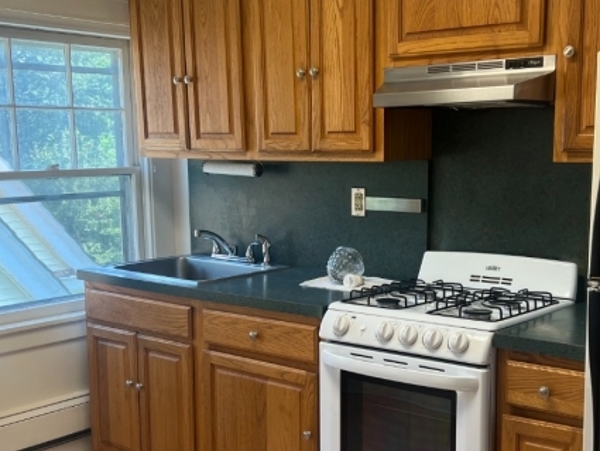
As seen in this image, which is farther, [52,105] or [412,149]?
[52,105]

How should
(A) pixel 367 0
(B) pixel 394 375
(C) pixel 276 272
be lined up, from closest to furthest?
(B) pixel 394 375 < (A) pixel 367 0 < (C) pixel 276 272

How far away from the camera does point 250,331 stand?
113 inches

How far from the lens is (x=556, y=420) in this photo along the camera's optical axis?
211 centimetres

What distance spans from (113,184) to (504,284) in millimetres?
2048

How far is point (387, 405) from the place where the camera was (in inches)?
96.6

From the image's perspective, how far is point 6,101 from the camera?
3510 mm

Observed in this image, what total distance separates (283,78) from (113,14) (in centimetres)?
111

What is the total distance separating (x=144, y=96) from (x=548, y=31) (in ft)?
6.36

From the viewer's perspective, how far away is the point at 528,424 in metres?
2.16

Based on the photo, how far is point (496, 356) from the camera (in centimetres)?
221

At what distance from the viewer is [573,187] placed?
8.74 feet

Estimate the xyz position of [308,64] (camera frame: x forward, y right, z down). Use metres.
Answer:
(3.03, 0.04, -0.60)

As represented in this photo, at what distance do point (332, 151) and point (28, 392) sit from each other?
1.74 m

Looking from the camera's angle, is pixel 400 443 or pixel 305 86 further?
pixel 305 86

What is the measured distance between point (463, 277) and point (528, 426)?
820 mm

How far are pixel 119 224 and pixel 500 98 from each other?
7.33ft

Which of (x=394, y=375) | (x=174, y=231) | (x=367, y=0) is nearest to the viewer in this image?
(x=394, y=375)

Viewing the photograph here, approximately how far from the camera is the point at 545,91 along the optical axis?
7.93 feet

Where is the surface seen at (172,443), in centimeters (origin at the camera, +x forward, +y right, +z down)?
(321, -51, 88)

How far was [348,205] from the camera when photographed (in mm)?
3356

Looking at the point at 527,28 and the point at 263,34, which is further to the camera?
the point at 263,34

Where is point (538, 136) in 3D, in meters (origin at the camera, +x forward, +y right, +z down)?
(2.74, 0.83, -0.31)
